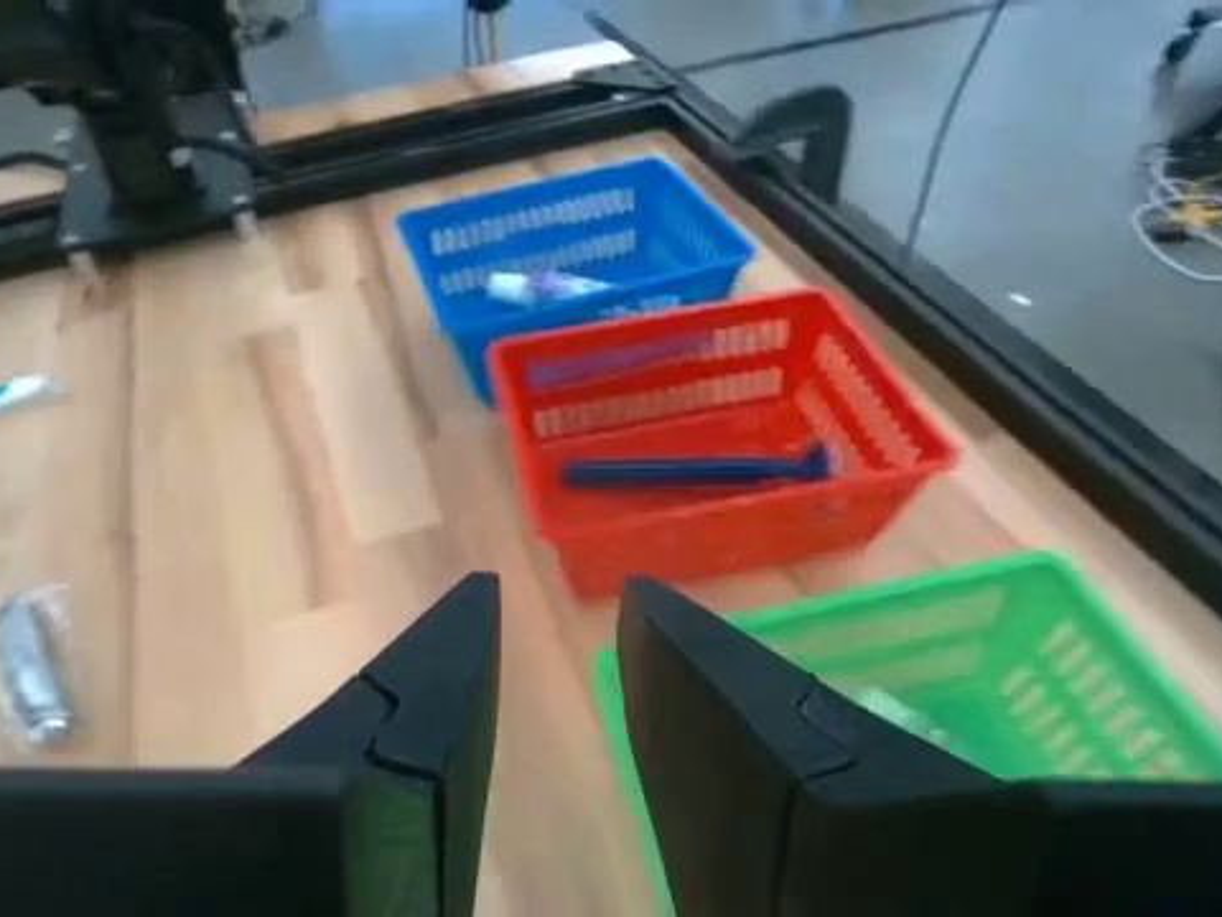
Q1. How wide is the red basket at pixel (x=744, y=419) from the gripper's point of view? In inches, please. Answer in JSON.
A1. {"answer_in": 6.0}

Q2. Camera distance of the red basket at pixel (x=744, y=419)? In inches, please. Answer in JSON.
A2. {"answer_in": 15.0}

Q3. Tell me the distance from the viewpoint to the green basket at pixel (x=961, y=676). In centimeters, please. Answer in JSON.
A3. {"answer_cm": 28.1}

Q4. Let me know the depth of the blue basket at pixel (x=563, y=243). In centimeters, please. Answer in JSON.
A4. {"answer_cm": 47.0}

